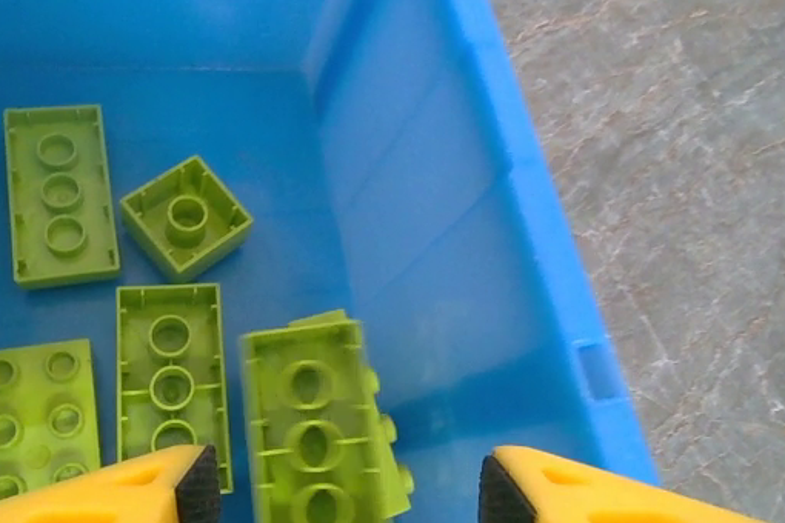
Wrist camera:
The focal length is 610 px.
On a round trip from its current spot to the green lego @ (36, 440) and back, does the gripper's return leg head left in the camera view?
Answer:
no
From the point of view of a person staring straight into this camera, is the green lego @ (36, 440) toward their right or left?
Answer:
right
